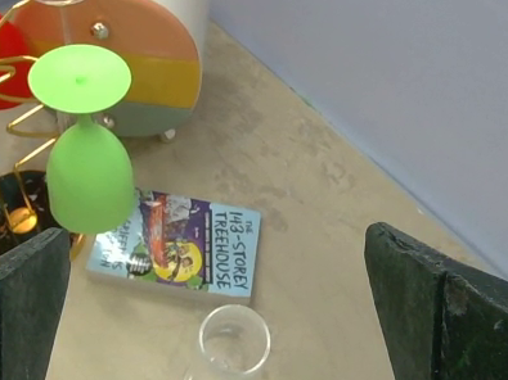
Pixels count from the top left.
With x growing to the right, is centre_x minus the disc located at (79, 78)'s x less than zero?
no
With image rows numbered from the top starting at zero, is the row number of the disc smaller than that of the book?
yes
To drag the disc away from the book, should I pull it leftward in the picture?
yes
For which would a laser rangefinder at the camera measure a shorter light flight time: the book or the disc?
the disc
In a re-render with exponential distance fog, which would show weaker contrast, the disc or the book?
the book
If this photo were turned upside down, which would then appear lower in it: the disc or the book?
the disc
